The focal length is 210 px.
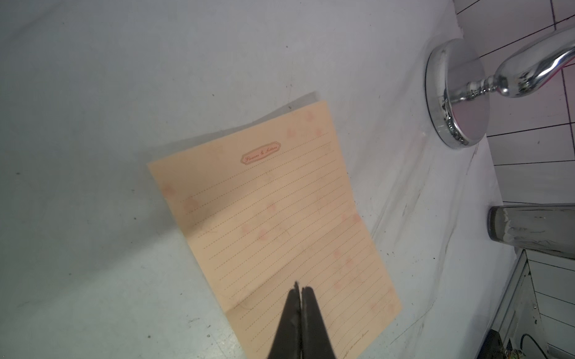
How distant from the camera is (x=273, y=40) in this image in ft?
0.567

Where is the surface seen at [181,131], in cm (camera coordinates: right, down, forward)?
(-7.0, -3.0, 13.9)

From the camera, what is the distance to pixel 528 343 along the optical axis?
16.18 inches

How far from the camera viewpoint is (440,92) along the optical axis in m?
0.268

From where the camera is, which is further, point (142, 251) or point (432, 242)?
point (432, 242)

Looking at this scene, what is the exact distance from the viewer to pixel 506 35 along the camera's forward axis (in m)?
0.323

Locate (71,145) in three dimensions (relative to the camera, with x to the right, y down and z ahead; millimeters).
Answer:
(-116, -17, 114)

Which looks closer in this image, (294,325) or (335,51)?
(294,325)

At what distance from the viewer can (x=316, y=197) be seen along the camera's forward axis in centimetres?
18.9

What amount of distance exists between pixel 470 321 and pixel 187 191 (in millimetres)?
450

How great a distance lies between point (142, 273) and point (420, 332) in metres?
0.317

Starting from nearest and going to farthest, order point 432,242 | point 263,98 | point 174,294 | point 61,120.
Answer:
point 61,120 < point 174,294 < point 263,98 < point 432,242

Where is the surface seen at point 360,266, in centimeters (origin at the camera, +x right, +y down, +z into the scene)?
(7.7, 8.4, 21.5)

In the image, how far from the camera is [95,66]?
0.390 feet

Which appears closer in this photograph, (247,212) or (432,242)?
(247,212)

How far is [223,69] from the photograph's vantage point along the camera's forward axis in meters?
0.153

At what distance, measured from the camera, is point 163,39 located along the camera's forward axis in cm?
13.5

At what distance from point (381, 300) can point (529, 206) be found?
1.044 ft

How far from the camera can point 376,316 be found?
8.83 inches

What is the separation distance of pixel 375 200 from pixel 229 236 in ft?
0.520

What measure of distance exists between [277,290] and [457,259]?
30.0cm

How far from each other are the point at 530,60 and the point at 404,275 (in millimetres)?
271

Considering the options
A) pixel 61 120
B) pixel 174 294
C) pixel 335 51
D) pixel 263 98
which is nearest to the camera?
pixel 61 120
